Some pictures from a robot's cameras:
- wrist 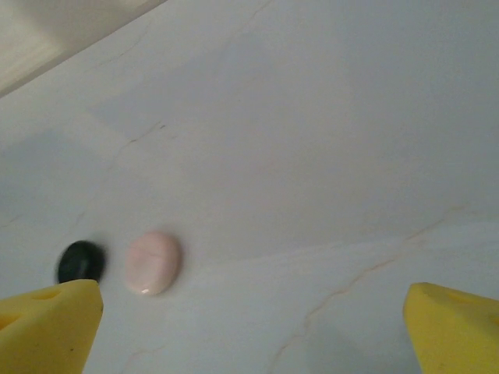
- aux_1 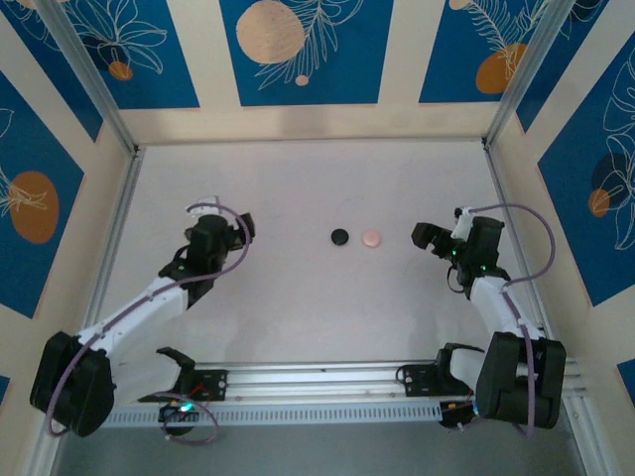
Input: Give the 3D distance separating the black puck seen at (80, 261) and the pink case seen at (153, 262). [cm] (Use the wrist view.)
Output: 9
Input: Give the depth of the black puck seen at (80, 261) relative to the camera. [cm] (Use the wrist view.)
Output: 27
